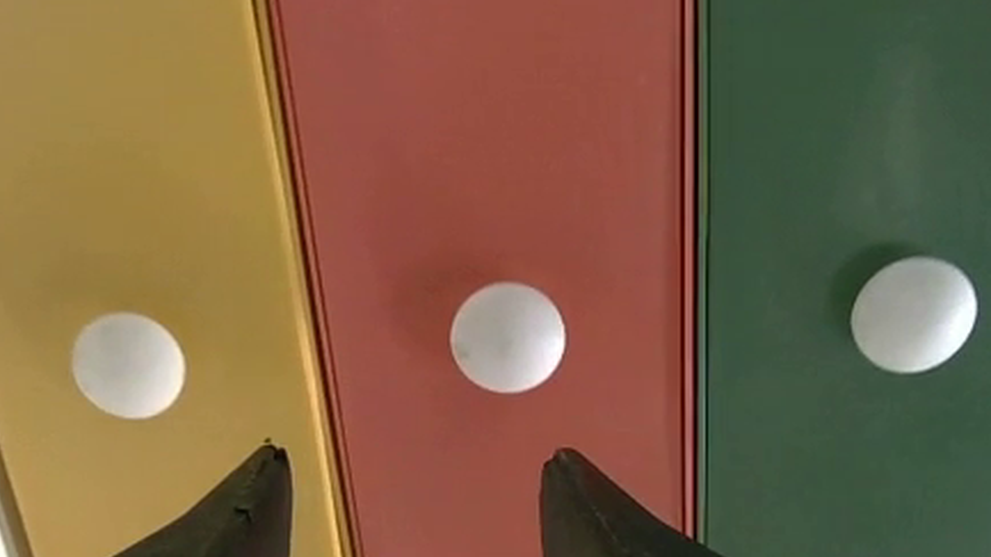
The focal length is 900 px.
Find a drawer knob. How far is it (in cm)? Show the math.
Position in the image: (914, 311)
Endpoints: (869, 360), (959, 269)
Apparent size = √((959 - 869)² + (360 - 269)²) = 128 px
True size ≈ 2.2 cm
Depth = focal length · true size / apparent size = 900 · 2.2 / 128 = 15.5 cm
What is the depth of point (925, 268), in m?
0.158
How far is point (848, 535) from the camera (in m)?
0.186
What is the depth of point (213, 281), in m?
0.173
